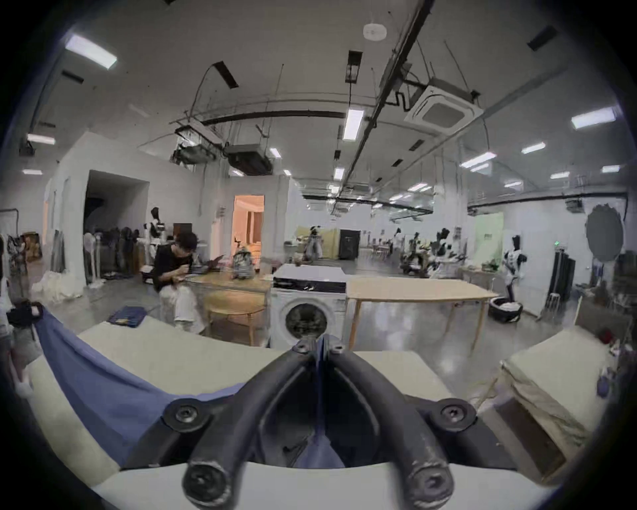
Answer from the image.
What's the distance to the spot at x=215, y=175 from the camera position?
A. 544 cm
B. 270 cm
A
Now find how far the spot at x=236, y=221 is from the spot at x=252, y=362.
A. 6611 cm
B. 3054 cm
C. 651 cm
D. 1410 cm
C
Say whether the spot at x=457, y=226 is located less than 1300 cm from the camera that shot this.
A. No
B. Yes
B
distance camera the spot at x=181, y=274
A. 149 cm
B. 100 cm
A
